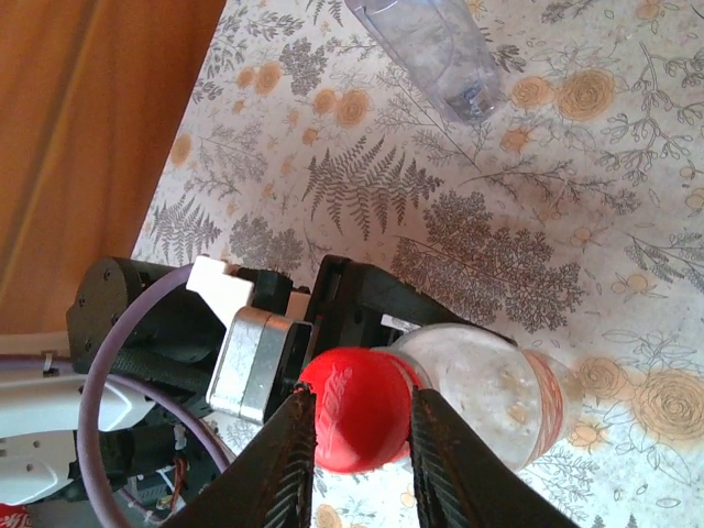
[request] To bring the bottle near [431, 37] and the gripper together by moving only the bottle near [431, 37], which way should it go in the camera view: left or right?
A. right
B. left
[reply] B.
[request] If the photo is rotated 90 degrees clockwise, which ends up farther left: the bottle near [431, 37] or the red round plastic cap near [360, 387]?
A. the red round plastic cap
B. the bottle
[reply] A.
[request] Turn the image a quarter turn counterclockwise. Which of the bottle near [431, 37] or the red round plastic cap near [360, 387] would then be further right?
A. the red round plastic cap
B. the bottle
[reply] A.
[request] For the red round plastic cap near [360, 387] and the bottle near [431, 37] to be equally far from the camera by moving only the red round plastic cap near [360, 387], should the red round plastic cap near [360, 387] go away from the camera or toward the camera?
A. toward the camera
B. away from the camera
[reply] B.
